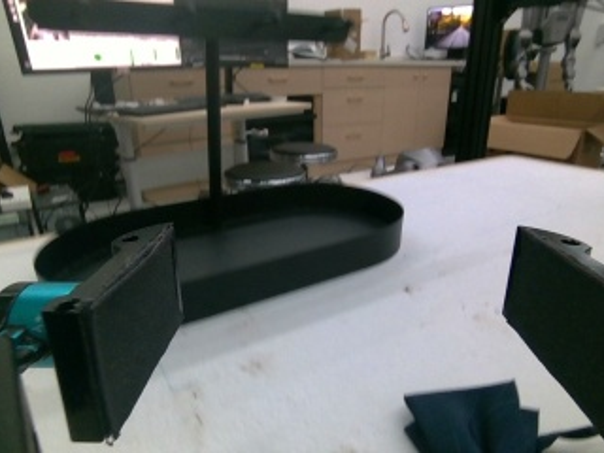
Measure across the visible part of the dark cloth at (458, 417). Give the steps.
Physical size: about 4.9 cm
Opposite edges: (414, 417), (538, 417)
Size in pixels = 538 - 414 = 124 px
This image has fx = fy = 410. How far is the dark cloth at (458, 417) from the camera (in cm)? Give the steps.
Distance from the camera = focal length * physical size / size in pixels = 410 * 4.9 / 124 = 16.2 cm
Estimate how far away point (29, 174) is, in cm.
248.8
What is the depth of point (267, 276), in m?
0.273
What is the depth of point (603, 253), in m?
0.347
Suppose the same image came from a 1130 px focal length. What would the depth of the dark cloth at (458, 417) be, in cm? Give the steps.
Distance from the camera = focal length * physical size / size in pixels = 1130 * 4.9 / 124 = 44.7 cm
